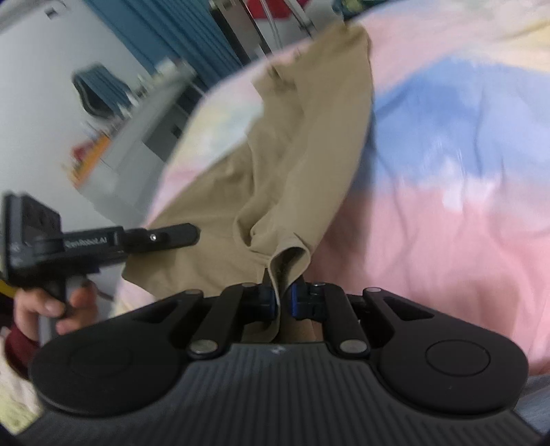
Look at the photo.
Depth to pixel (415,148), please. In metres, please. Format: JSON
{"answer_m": 0.242}
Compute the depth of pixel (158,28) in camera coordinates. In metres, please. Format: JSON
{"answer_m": 1.492}
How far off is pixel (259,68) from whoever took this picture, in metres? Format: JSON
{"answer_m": 0.601}
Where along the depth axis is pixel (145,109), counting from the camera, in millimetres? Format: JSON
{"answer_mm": 1314}
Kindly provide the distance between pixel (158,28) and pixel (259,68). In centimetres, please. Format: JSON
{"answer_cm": 172.9}
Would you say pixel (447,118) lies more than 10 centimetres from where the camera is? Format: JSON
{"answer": true}
